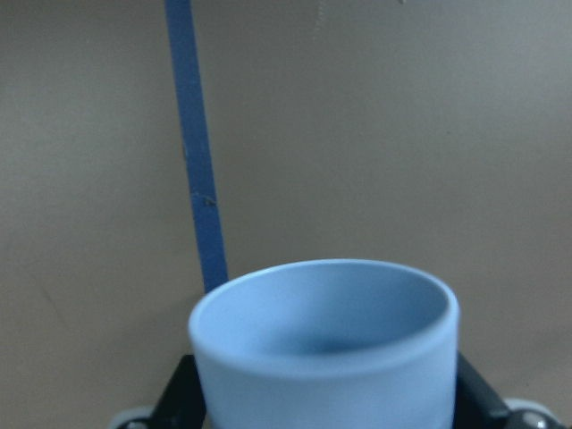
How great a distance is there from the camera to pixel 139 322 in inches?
6.28

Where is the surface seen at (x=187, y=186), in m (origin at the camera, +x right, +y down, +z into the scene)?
(-0.039, -0.012, 0.161)

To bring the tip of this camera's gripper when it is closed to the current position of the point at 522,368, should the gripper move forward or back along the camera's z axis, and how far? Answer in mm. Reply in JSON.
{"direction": "forward", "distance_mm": 29}

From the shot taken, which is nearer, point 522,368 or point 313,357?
point 313,357

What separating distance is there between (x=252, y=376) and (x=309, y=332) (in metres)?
0.05

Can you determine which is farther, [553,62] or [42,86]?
[553,62]

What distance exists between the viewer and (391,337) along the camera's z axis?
14.7 centimetres

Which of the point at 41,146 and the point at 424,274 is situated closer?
the point at 41,146

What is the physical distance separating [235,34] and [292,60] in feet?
0.08

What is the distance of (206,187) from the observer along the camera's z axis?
0.16 metres

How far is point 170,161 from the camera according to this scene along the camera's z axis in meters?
0.16

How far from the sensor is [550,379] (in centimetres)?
19.2

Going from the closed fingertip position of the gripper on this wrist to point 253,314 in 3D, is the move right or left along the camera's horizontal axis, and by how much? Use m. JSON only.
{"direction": "left", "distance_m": 0.024}

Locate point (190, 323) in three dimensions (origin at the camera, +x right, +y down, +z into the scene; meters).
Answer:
(-0.036, 0.040, 0.156)

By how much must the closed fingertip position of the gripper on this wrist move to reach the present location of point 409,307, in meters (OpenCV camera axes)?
(0.035, -0.022, 0.000)

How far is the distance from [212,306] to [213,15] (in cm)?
11.2

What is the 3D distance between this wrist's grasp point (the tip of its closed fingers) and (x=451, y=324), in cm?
5.4

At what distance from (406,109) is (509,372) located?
128 millimetres

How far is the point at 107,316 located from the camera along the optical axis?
6.20 inches

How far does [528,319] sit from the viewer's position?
18.9 centimetres

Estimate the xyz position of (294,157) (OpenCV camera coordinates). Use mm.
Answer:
(3, -24, 169)

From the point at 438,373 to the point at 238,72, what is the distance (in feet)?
0.42

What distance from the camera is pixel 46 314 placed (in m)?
0.15

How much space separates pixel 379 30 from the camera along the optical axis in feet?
0.57

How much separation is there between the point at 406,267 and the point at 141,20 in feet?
0.47
